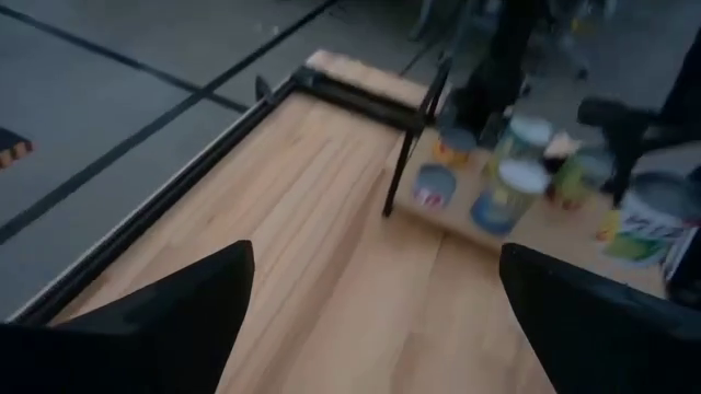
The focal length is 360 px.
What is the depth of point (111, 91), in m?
1.991
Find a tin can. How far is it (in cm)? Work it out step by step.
Position in the image: (434, 184)
Edge pixels: (428, 207), (441, 165)
Size in pixels = √((441 − 428)² + (207 − 165)²) = 44 px
Physical size ≈ 7.0 cm
Depth = focal length × physical size ÷ size in pixels = 360 × 7.0 ÷ 44 = 57.3 cm
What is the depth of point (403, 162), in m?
0.481
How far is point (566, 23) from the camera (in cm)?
277.0
